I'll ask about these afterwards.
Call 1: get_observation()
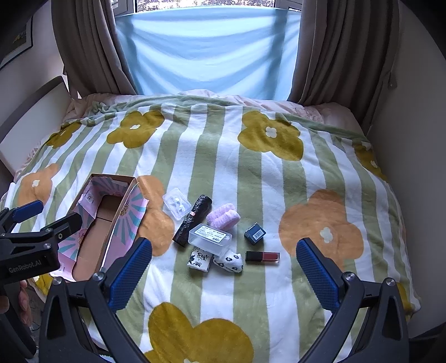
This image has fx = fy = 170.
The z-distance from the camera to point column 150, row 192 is 18.7 inches.
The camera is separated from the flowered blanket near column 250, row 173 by 19.7 inches.
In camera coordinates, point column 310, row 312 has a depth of 10.8 inches.
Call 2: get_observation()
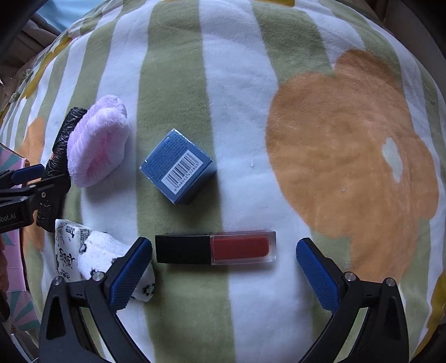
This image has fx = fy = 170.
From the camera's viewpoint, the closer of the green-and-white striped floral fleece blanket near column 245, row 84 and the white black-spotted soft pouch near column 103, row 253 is the white black-spotted soft pouch.
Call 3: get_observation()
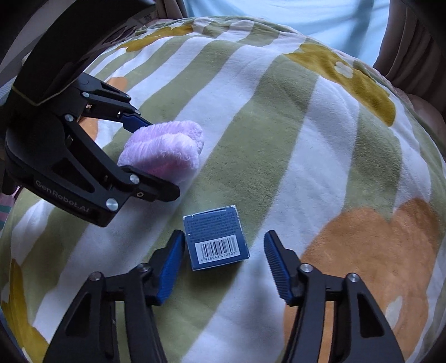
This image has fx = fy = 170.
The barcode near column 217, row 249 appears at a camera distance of 4.0 inches.
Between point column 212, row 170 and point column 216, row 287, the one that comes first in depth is point column 216, row 287.
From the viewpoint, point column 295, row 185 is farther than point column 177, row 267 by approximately 1.7 inches.
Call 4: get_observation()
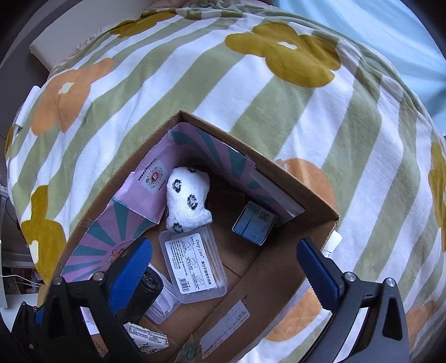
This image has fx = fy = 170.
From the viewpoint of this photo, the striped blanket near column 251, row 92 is 9.0 inches away.
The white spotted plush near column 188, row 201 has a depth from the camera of 6.1 inches.
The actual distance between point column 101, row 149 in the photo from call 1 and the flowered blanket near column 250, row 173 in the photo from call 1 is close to 23.1 inches.
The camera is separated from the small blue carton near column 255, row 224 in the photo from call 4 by 6.7 inches.
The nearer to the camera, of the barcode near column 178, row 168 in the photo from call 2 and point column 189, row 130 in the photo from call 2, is the barcode near column 178, row 168 in the photo from call 2.
